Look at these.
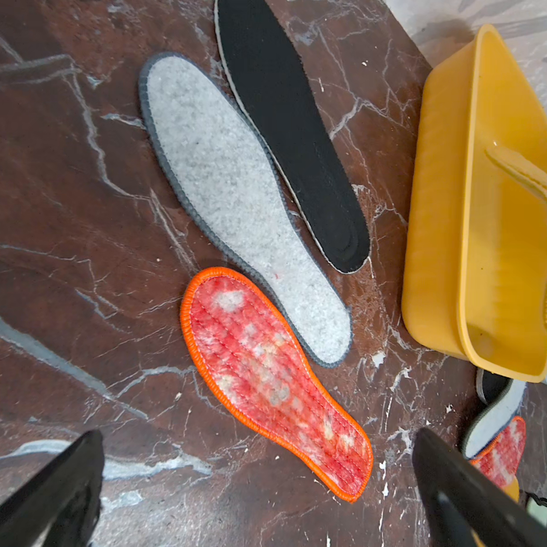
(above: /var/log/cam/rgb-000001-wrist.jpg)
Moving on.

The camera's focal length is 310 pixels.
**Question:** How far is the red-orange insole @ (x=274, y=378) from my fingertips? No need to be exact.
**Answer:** approx 14 centimeters

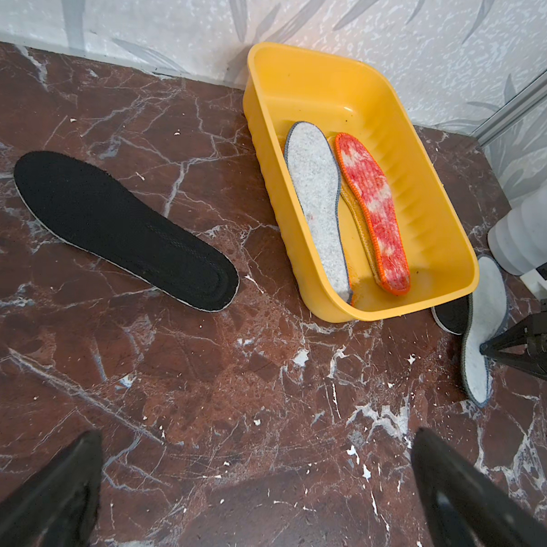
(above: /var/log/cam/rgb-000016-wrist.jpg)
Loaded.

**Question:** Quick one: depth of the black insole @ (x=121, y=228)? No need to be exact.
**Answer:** Maybe 30 centimeters.

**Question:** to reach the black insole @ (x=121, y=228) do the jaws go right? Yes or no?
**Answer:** No.

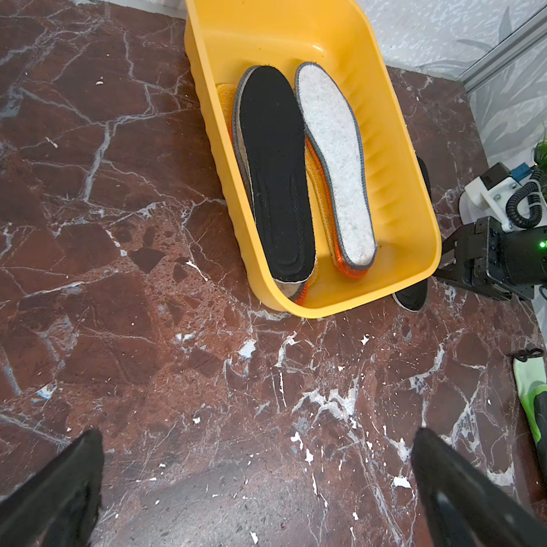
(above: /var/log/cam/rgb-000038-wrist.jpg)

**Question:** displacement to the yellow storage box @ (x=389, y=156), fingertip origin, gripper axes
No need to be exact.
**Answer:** About 17 centimeters to the right, 3 centimeters up and 36 centimeters forward.

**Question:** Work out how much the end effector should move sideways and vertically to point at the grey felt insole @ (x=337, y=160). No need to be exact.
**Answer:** 10 centimeters to the right and 3 centimeters up to line up with the grey felt insole @ (x=337, y=160).

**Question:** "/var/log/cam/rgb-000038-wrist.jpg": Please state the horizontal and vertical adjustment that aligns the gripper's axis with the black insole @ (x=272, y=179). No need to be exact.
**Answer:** Move 1 centimeter to the right and 2 centimeters up.

